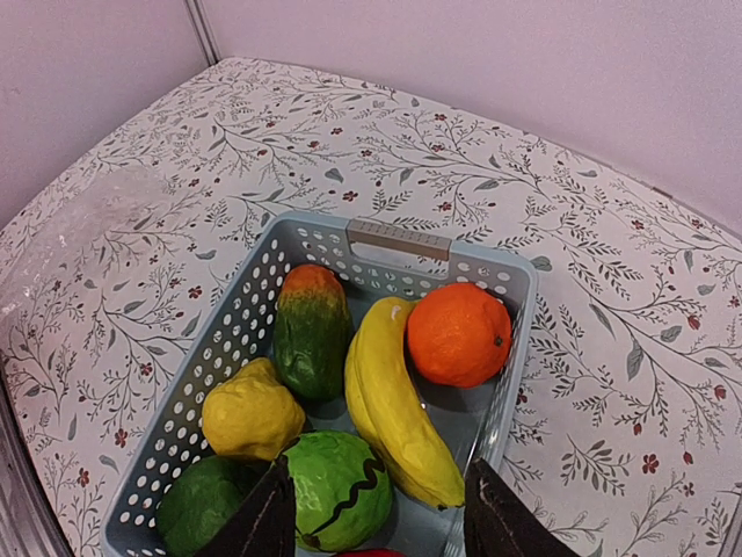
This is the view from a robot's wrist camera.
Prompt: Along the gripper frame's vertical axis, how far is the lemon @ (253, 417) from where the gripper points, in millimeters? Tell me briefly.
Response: The gripper should go 96 mm down.

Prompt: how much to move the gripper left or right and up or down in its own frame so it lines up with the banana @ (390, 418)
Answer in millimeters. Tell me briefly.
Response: It's 9 mm to the right and 83 mm down.

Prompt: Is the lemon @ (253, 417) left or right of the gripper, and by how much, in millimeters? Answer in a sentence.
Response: The left/right displacement of the lemon @ (253, 417) relative to the tool tip is 78 mm to the left.

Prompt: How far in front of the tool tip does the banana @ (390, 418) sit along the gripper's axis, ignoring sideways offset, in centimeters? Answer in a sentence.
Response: The forward offset of the banana @ (390, 418) from the gripper's fingertips along the gripper's pointing direction is 10.4 cm.

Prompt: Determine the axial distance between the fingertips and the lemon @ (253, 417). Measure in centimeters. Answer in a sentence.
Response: The axial distance from the jaws to the lemon @ (253, 417) is 11.4 cm.

